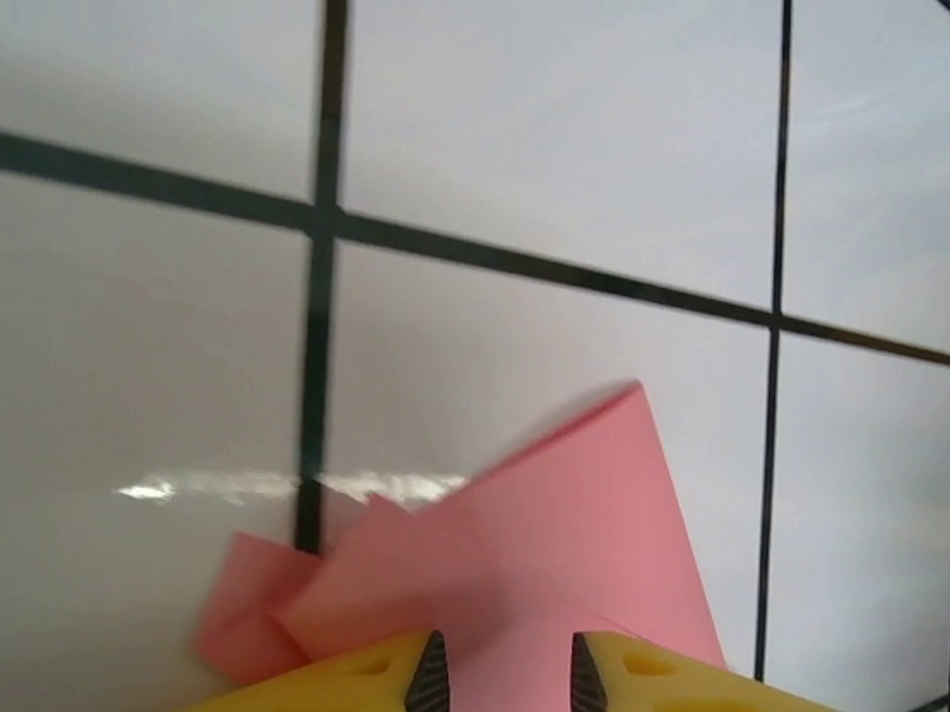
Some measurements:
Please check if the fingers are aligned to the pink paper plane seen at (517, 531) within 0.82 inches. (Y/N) Y.
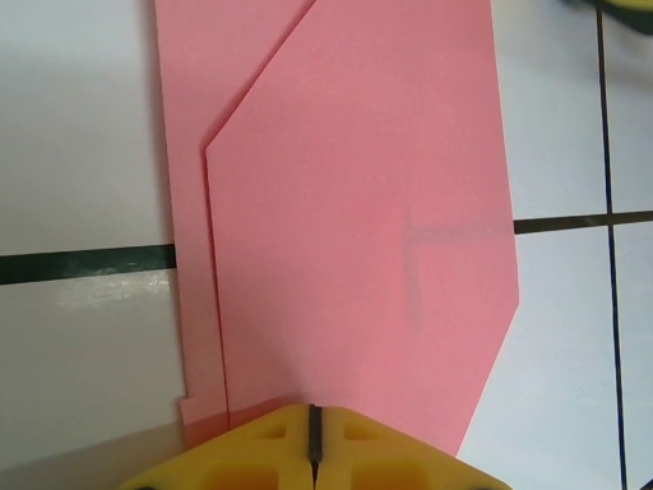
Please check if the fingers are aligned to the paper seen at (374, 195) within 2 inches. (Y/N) Y.
